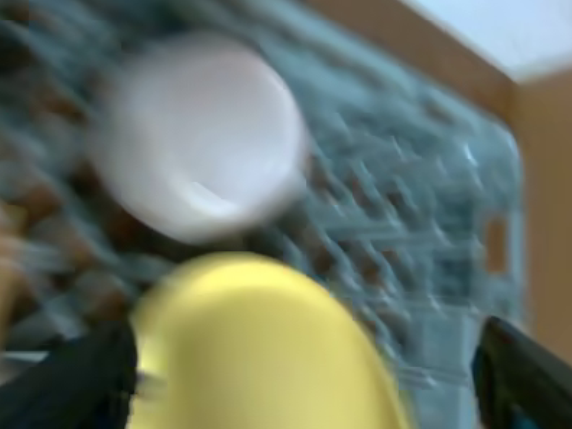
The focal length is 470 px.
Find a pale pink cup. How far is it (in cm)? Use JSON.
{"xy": [205, 137], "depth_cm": 23.7}
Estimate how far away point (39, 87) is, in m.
0.27
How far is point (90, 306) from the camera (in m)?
0.27
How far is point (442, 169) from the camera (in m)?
0.47
